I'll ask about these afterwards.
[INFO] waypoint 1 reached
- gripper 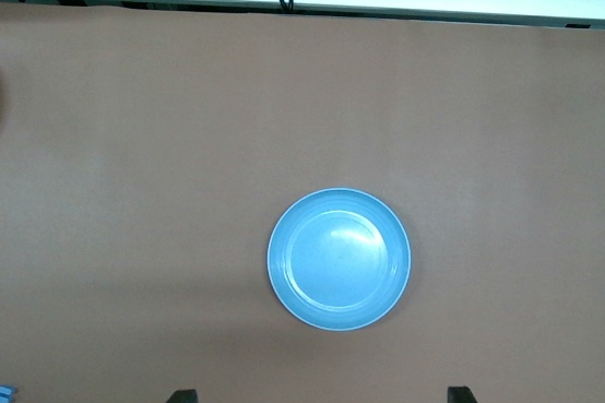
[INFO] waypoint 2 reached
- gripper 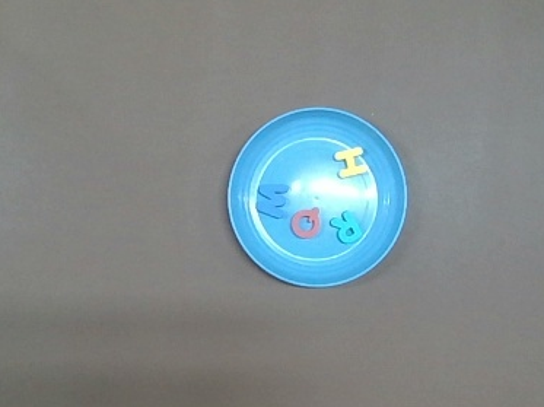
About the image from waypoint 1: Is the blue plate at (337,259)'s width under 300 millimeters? yep
